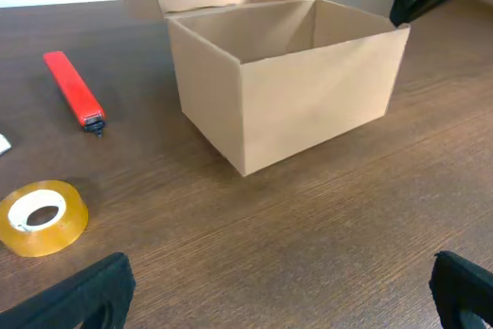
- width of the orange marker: 2.2 centimeters
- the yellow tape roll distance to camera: 23.5 centimeters
